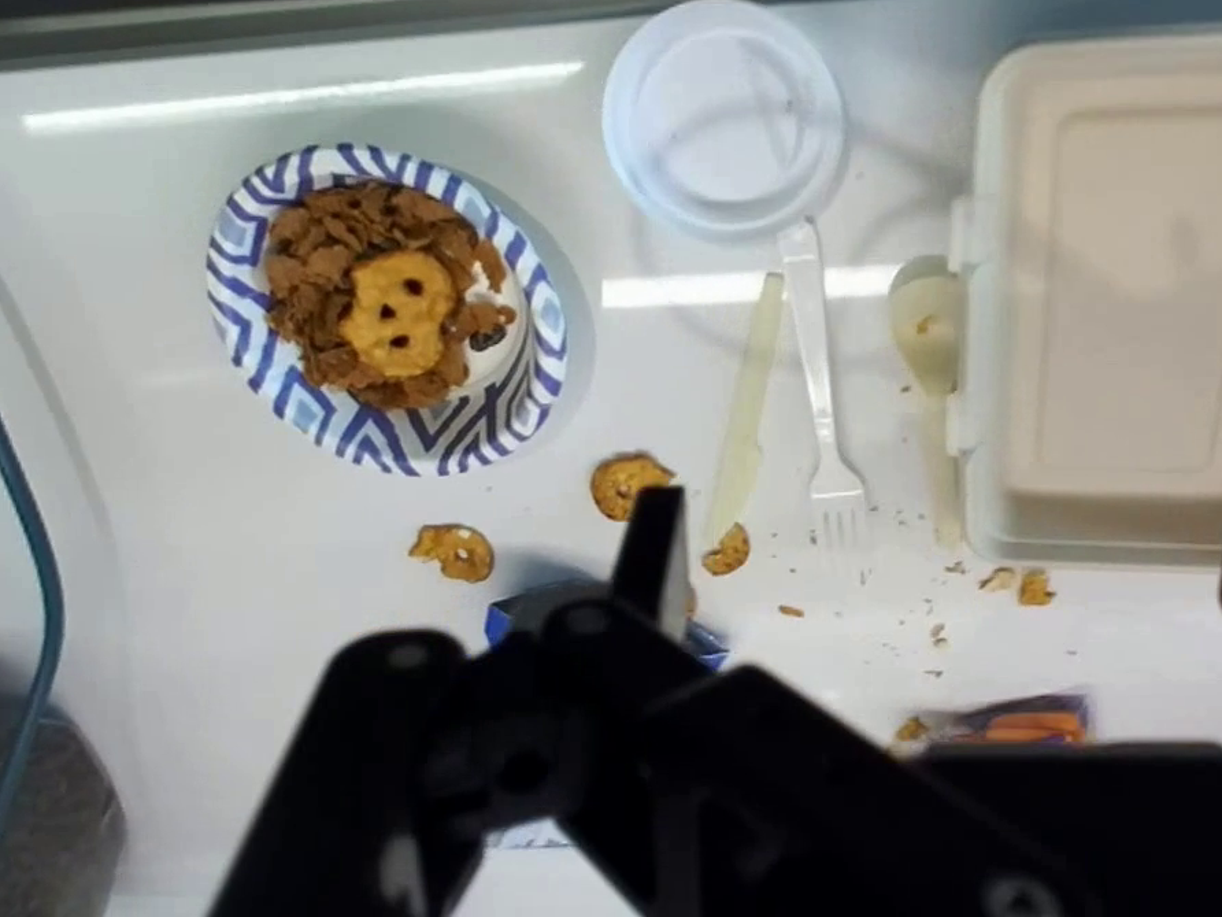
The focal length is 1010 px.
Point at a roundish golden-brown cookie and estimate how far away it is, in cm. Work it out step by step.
Position in the image: (455, 554)
Edges: (417, 532), (492, 569)
Size in the image = √((492 - 417)² + (569 - 532)²) = 84 px
Real size ≈ 4.2 cm
Distance = focal length × real size / size in the image = 1010 × 4.2 / 84 = 50.5 cm
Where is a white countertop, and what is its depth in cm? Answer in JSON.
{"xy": [251, 710], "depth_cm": 60.5}
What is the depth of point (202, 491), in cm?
52.3
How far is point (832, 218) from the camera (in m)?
0.414
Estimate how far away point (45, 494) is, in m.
0.534
